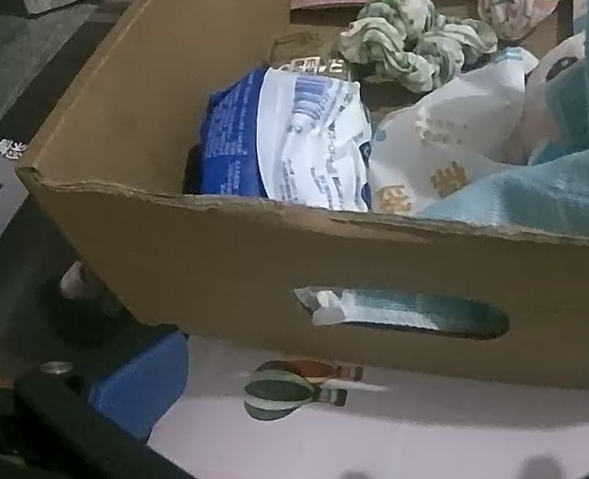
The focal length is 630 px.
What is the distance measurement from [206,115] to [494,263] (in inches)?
8.20

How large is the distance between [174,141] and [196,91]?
3.5cm

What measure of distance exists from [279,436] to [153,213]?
0.399ft

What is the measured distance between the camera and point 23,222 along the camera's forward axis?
0.461m

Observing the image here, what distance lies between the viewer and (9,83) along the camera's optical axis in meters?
1.407

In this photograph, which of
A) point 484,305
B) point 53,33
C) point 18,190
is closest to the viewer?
point 484,305

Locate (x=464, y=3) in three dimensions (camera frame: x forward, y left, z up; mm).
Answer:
(411, -118, 167)

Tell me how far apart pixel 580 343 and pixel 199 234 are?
143 millimetres

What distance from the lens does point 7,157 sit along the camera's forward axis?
0.517 m

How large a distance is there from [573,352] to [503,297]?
5.0cm

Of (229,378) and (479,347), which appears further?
(229,378)

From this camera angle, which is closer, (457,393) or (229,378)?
(457,393)

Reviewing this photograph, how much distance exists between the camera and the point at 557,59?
0.266 meters

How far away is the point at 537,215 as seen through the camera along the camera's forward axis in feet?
0.715

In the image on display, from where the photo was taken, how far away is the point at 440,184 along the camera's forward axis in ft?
0.914

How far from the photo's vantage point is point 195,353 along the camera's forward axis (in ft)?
1.024

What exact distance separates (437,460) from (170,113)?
20.8cm

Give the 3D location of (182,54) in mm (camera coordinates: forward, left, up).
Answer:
(317, 60, 95)

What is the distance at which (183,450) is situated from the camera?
28.6 cm

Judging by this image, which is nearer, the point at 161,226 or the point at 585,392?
the point at 161,226

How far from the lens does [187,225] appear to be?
216 mm

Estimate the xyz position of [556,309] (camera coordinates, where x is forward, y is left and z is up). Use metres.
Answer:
(0.196, -0.086, -0.025)

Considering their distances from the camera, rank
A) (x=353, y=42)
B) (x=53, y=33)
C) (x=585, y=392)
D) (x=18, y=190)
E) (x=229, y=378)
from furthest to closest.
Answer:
(x=53, y=33) → (x=18, y=190) → (x=353, y=42) → (x=229, y=378) → (x=585, y=392)
